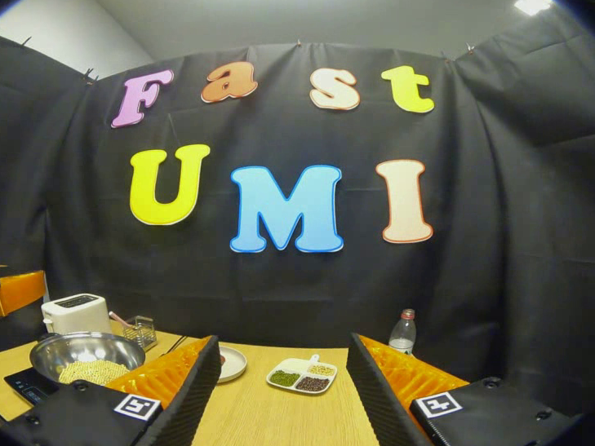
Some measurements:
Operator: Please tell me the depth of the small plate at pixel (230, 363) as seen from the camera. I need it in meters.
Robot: The camera is 0.620 m from the small plate at pixel (230, 363).
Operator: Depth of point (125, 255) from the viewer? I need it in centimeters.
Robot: Its depth is about 81.5 cm.
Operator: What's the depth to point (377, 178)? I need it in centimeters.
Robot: Looks like 83.2 cm.
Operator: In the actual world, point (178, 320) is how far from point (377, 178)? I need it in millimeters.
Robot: Best guess: 889 mm.
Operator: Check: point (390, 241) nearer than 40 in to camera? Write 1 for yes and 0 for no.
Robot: 1
